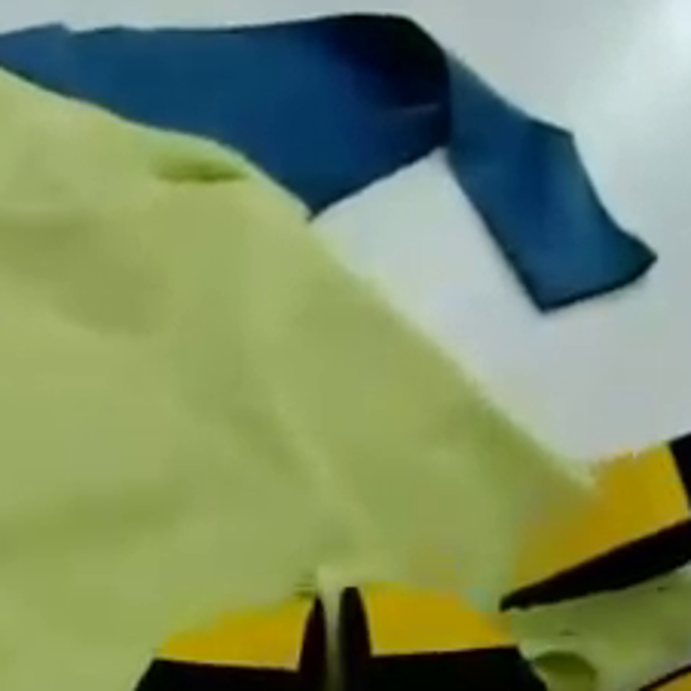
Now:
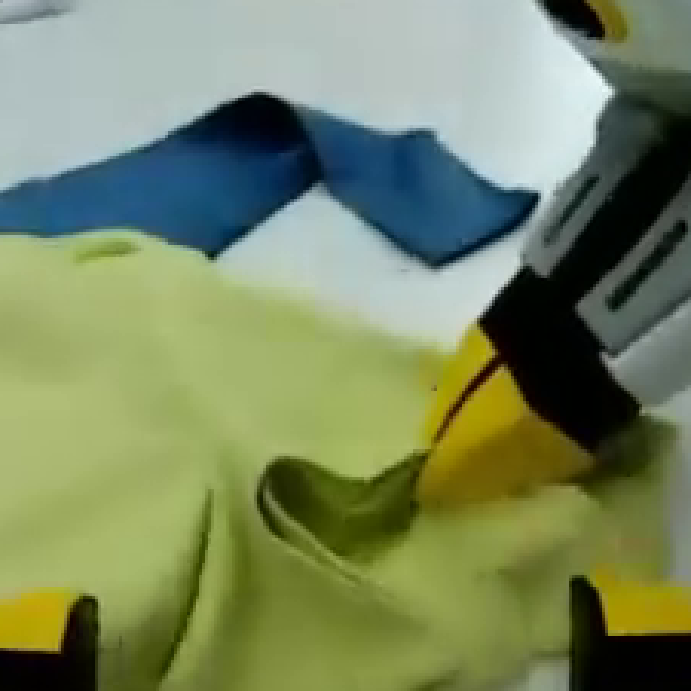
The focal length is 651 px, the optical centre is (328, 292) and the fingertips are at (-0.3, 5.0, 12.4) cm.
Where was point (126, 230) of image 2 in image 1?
[223, 146]
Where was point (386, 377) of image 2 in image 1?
[485, 453]
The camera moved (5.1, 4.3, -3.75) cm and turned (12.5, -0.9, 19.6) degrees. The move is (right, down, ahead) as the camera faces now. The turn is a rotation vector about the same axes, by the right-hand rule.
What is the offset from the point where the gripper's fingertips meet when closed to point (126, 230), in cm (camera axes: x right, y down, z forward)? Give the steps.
Match in image 1: (223, 146)
Lens distortion: small
Corrected for the turn = (223, 146) rotated by (-12.5, 0.9, -19.6) degrees = (217, 329)
Disparity in y = 329 - 230 = 99 px
Pixels from centre = 329 - 292 = 37 px
Depth = (focal length · move down - pixels from centre · move ahead) / disparity = (651 · 4.3 - 37 · (-3.75)) / 99 = (2799.3 - (-138.75)) / 99 = 2938.05 / 99 = 29.7 cm
Right of the camera ≈ -9.5 cm
Down from the camera ≈ -2.9 cm
From the fingertips = (right, down, depth) - fingertips = (-9.5, -2.9, 29.7) - (-0.3, 5.0, 12.4) = (-9.2, -7.9, 17.3) cm
If I closed now, would that point be between the fingertips? no
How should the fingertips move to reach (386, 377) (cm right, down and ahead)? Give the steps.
Match in image 1: (485, 453)
Lens distortion: small
Corrected for the turn = (485, 453) rotated by (-12.5, 0.9, -19.6) degrees = (581, 542)
Disparity in x = 581 - 386 = 195 px
Pixels from centre = 581 - 328 = 253 px
Depth = (focal length · move right - pixels from centre · move ahead) / disparity = (651 · 5.1 - 253 · (-3.75)) / 195 = (3320.1 - (-948.75)) / 195 = 4268.85 / 195 = 21.9 cm
Right of the camera = (x - centre x) · depth / focal length = (386 - 328) · 21.9 / 651 = 2.0 cm
Down from the camera = (y - centre y) · depth / focal length = (377 - 292) · 21.9 / 651 = 2.9 cm
From the fingertips = (right, down, depth) - fingertips = (2.0, 2.9, 21.9) - (-0.3, 5.0, 12.4) = (2.3, -2.1, 9.5) cm
If I closed now, would that point be between the fingertips? no
